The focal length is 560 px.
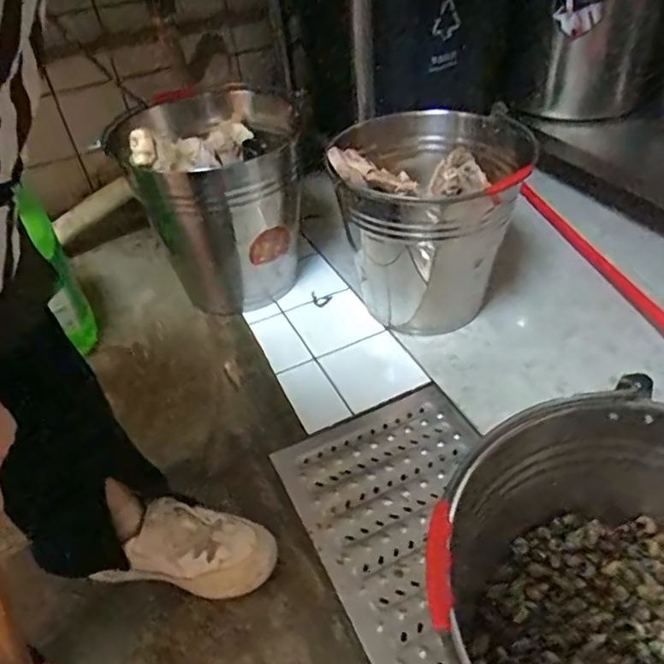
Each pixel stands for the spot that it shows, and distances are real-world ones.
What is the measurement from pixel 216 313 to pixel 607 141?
2.800ft

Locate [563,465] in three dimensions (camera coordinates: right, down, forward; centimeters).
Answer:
(23.2, 13.4, 56.5)

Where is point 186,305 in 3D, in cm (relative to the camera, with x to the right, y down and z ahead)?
(-28.6, -5.1, 111.1)

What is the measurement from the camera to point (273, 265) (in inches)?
41.15

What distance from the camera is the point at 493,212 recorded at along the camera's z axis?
2.833 feet

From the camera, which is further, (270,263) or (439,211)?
(270,263)

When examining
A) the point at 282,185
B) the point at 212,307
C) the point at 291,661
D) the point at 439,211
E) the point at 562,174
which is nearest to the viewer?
the point at 291,661

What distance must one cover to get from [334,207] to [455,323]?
450mm

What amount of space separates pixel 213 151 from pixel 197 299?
0.281m

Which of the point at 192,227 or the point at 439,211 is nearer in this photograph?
the point at 439,211

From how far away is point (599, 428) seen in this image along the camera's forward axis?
0.533 meters

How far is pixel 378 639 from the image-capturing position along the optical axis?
2.116 ft

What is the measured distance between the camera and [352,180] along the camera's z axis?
2.769 ft

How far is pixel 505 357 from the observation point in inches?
37.39

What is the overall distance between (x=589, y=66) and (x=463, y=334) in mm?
626

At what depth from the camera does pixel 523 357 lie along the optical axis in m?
0.947

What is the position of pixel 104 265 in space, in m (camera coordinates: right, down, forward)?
(-0.469, -0.137, 1.163)

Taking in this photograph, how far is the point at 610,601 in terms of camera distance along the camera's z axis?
1.737 ft

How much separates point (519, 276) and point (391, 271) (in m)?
0.357

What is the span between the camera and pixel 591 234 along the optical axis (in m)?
1.255

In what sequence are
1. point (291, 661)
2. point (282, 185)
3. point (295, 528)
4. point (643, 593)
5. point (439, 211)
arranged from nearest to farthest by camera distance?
point (643, 593) < point (291, 661) < point (295, 528) < point (439, 211) < point (282, 185)

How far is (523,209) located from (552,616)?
0.889 m

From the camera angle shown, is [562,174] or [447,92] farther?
[562,174]
